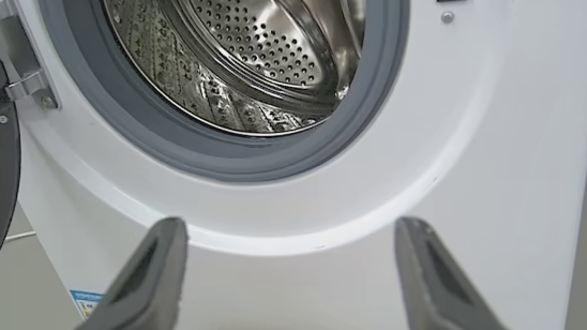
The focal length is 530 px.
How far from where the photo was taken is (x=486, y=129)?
41.9cm

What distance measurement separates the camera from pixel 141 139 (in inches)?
21.97

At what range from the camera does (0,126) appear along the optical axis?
1.686 ft

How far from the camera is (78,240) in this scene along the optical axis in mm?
643

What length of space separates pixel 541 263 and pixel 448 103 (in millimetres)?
169

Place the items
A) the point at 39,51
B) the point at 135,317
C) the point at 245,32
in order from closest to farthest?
the point at 135,317
the point at 39,51
the point at 245,32

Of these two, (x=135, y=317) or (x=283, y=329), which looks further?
(x=283, y=329)

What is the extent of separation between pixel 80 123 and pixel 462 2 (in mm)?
398

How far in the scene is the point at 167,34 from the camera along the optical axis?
819 mm

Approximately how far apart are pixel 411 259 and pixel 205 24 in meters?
0.81

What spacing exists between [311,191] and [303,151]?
0.149ft

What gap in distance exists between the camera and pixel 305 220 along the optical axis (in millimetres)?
540

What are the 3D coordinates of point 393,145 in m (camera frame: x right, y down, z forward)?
(0.087, -0.018, 0.472)

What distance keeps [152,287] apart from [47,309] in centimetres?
97.0

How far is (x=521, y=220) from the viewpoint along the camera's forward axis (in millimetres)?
452

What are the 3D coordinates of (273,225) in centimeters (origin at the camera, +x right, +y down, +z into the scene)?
(-2.2, 6.3, 55.5)

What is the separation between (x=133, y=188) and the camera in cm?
59.3

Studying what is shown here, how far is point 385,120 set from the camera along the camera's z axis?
18.29 inches

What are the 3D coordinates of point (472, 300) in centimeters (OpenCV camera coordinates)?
(2.9, 2.2, 8.6)

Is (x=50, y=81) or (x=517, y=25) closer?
(x=517, y=25)

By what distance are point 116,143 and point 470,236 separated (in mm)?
373

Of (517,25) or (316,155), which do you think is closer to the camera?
(517,25)

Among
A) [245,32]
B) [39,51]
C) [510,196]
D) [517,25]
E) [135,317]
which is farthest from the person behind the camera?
[245,32]
